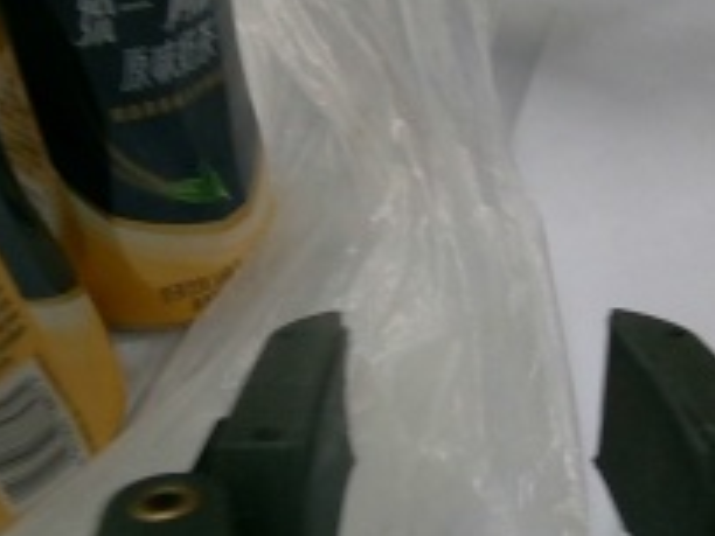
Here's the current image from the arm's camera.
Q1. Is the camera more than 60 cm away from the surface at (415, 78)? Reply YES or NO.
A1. NO

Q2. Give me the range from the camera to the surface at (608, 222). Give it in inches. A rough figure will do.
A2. roughly 9 in

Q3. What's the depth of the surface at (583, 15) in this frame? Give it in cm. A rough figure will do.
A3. roughly 30 cm

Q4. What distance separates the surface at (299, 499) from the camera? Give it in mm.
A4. roughly 73 mm

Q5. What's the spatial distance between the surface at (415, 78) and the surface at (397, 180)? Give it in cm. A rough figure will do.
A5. roughly 5 cm

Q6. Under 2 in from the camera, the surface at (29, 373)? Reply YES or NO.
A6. NO

